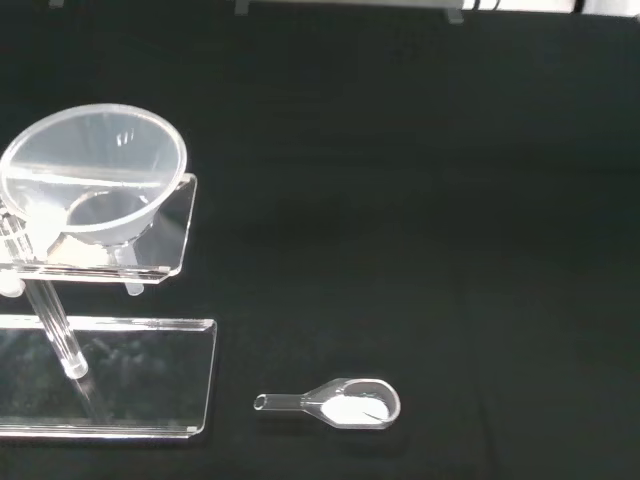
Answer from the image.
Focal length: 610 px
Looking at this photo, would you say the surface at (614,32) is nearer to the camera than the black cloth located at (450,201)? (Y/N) N.
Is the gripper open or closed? Can't tell, no gripper is visible
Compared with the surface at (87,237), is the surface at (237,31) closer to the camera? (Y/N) N.
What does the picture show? A translucent funnel sits in a clear stand on a black surface, with a small clear glass vessel holding white material lying nearby.
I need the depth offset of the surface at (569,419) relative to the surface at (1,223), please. 13.9 cm.
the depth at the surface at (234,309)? 51.1 cm.
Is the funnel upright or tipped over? Upright, wide end up
